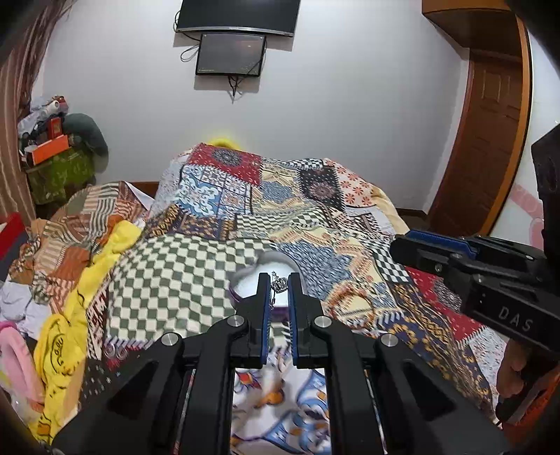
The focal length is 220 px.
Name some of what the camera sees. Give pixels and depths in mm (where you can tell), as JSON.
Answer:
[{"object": "purple heart-shaped tin", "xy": [245, 280], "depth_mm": 274}, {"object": "chain", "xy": [279, 286]}, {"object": "wooden door", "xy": [490, 147]}]

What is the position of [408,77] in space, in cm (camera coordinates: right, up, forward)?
(102.2, 119.0, 118.5)

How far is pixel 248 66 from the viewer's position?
3.295ft

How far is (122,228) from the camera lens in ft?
1.441

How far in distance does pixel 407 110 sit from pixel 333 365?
192.8cm

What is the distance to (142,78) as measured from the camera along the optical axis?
0.928 metres

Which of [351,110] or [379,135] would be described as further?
[379,135]

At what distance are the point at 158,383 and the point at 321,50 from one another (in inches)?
62.68

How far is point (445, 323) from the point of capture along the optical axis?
234mm

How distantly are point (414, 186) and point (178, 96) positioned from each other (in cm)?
215.5

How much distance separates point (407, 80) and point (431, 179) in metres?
1.059

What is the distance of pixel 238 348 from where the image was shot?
6.9cm

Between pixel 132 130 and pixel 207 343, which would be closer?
pixel 207 343

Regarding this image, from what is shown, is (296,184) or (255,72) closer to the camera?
(296,184)

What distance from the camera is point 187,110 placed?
1148mm

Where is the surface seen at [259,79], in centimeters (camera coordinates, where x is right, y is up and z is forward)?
(-13.5, 91.6, 112.5)

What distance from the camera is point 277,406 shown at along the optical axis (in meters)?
0.145

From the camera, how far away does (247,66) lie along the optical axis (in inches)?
39.52
